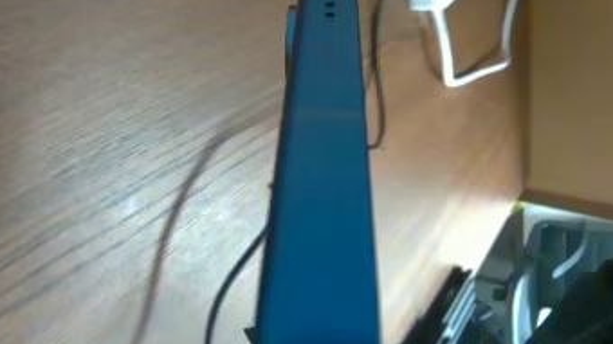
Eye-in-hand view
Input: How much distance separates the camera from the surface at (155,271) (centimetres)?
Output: 31.8 cm.
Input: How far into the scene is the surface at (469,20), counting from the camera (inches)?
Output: 25.8 in.
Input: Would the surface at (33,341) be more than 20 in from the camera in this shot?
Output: No.
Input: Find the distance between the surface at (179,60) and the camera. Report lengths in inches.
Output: 12.3 in.
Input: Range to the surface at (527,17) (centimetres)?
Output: 84.7 cm.
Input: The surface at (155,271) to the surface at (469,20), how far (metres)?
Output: 0.485 m.
